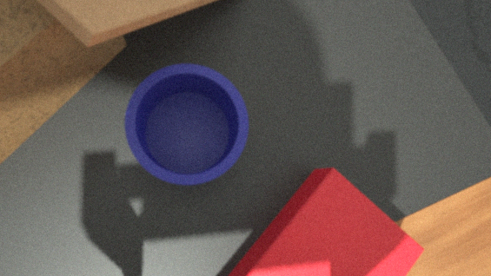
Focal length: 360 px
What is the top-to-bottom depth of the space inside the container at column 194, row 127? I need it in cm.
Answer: 3.2
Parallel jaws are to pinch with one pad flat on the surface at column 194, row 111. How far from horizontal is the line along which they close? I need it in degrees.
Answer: 90
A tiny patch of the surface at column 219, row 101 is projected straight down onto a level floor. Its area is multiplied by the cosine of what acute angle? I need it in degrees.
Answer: 87
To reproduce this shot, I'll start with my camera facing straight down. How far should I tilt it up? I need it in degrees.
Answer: 11
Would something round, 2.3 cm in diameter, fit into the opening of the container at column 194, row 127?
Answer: yes
